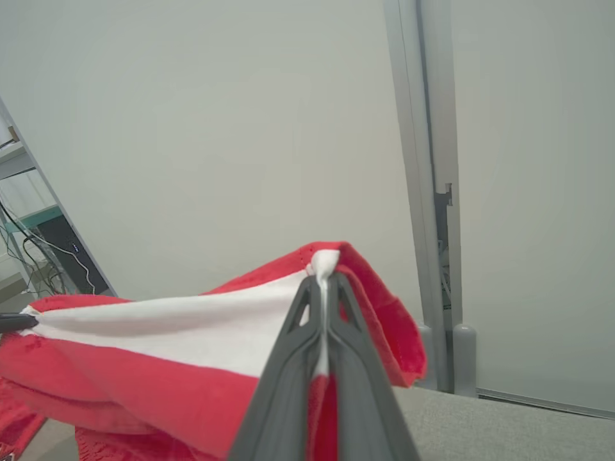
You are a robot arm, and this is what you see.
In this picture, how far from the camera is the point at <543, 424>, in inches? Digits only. 10.7
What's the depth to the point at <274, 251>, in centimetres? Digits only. 66.3
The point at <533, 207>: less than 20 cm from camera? No.
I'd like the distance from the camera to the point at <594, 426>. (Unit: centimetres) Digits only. 26.1
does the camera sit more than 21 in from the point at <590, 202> No.
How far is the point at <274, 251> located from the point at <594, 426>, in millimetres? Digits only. 533
